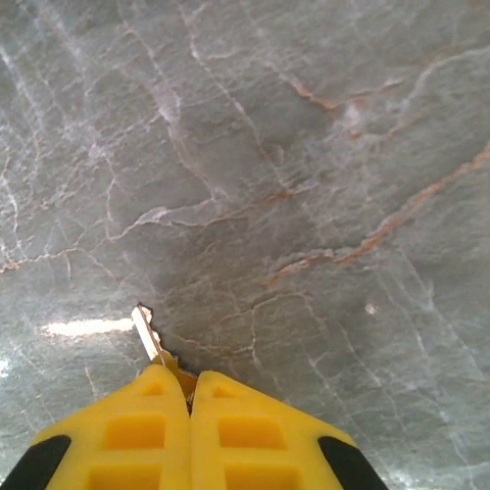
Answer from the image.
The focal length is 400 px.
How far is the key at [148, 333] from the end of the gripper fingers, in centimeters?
Close to 1.8 cm.
